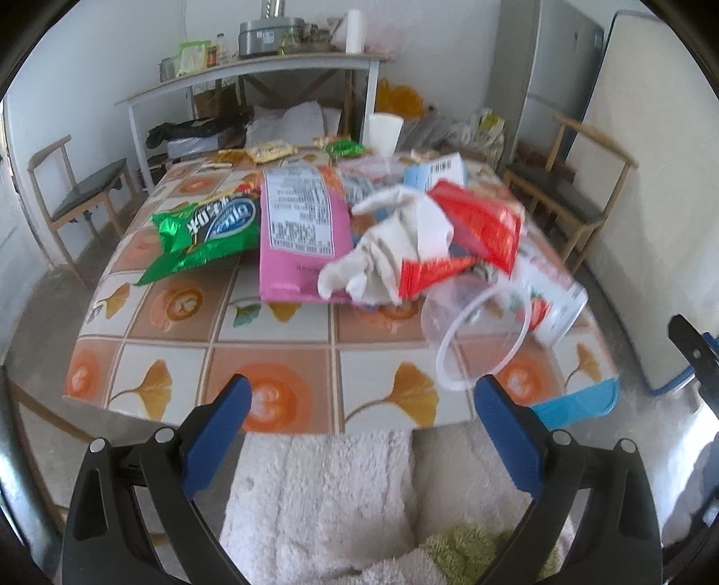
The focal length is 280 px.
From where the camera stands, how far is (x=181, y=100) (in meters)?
1.057

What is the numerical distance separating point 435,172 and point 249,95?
2.096 metres

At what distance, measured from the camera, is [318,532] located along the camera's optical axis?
0.138m

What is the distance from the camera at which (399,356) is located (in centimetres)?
20.6

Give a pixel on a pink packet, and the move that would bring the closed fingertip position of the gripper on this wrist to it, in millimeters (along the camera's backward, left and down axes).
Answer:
(301,234), offset (-74, 44, -87)

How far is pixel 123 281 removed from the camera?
23.2 cm

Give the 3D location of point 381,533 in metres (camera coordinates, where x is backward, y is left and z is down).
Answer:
(-0.151, -0.016, 0.169)

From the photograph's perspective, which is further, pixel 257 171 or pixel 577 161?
pixel 577 161

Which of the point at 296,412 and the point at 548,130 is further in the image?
the point at 548,130

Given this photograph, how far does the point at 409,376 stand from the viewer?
0.638 feet

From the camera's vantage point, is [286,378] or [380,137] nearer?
[286,378]

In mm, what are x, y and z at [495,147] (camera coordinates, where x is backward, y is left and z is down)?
(-1428, -884, -1008)

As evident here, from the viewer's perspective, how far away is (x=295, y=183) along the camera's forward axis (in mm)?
221

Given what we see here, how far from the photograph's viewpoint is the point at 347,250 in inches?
8.79

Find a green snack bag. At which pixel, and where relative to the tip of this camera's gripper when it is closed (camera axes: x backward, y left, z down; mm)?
[207, 230], offset (-98, 145, -104)

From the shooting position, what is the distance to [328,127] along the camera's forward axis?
132.3 cm

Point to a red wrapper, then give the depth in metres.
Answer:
[481,225], 0.199 metres

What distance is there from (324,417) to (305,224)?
14.2 cm

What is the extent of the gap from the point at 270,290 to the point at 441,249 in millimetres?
126

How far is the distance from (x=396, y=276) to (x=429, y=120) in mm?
1445
